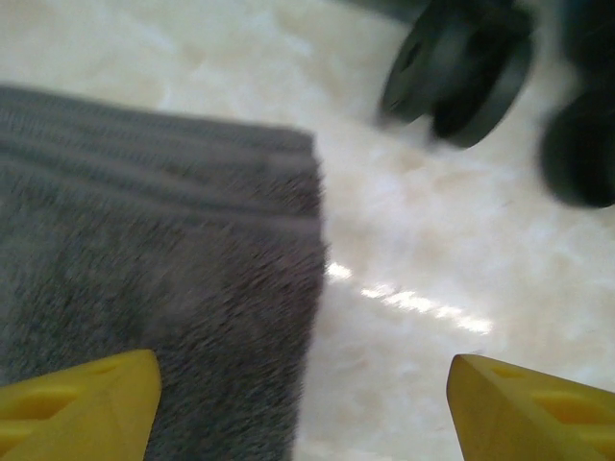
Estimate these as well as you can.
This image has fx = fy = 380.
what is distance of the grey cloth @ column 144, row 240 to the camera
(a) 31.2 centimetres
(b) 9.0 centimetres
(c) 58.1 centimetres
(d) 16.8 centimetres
d

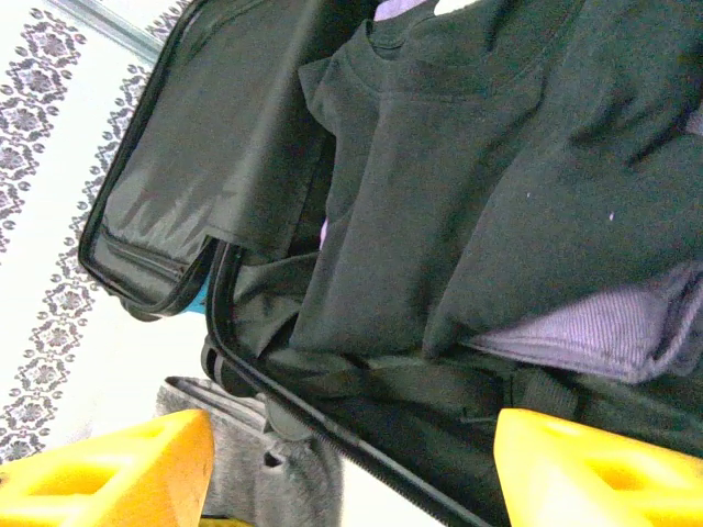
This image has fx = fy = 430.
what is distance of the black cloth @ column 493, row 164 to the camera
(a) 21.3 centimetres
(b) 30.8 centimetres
a

